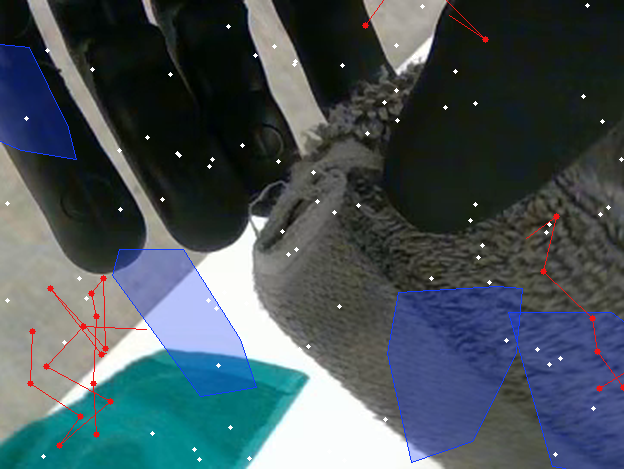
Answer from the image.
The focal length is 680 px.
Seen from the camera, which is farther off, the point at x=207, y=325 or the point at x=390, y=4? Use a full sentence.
For the point at x=207, y=325 versus the point at x=390, y=4, the deeper object is the point at x=390, y=4.
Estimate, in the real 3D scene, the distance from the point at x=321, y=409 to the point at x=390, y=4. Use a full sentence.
The distance of the point at x=321, y=409 from the point at x=390, y=4 is about 50.9 cm.
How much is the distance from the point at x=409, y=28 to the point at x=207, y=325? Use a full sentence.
The actual distance between the point at x=409, y=28 and the point at x=207, y=325 is close to 40.5 cm.
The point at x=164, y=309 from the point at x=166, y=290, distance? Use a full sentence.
The Euclidean distance from the point at x=164, y=309 to the point at x=166, y=290 measures 3.4 cm.
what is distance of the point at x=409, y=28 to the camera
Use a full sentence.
From the viewpoint of this photo, the point at x=409, y=28 is 75.1 cm away.
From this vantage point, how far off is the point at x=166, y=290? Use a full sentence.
From the viewpoint of this photo, the point at x=166, y=290 is 69.4 cm away.
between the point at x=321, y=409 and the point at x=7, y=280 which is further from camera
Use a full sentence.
Of the point at x=321, y=409 and the point at x=7, y=280, the one farther from the camera is the point at x=7, y=280.
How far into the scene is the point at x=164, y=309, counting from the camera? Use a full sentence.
In this image, the depth of the point at x=164, y=309 is roughly 66.5 cm.
